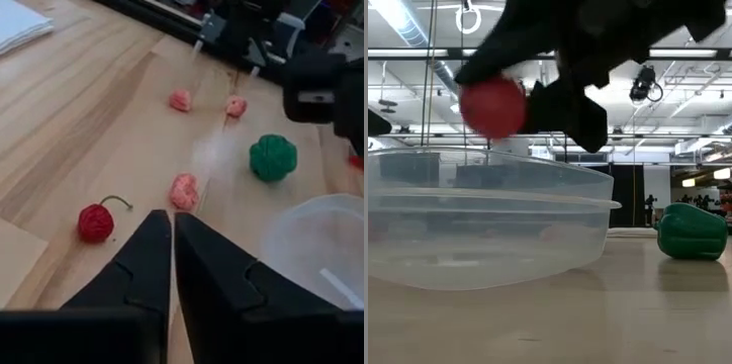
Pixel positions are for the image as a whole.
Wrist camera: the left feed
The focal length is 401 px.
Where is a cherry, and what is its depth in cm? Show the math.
Position in the image: (94, 222)
Edge pixels: (87, 207), (113, 228)
Size in the image = √((113 - 87)² + (228 - 207)²) = 33 px
Physical size ≈ 2.4 cm
Distance from the camera = focal length · physical size / size in the image = 401 · 2.4 / 33 = 29.2 cm
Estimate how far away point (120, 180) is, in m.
0.347
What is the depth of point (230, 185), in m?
0.402
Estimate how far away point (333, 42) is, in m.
3.263
